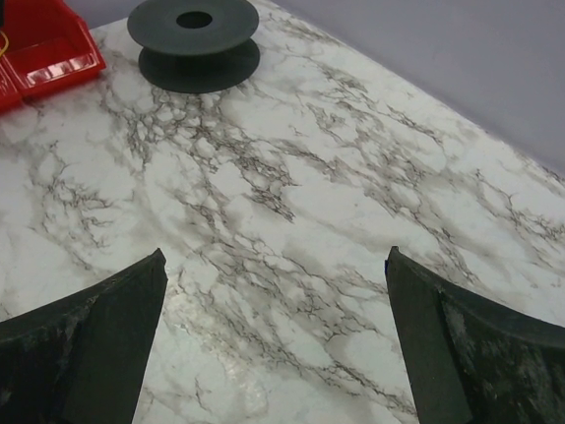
Seen from the camera, the spot at x=147, y=231 lies at a depth of 43.8 cm.
Looking at the spot at x=218, y=245 and the spot at x=27, y=65, what sits nearer the lens is the spot at x=218, y=245.
The scene depth at the spot at x=226, y=370 is 34.9 cm.
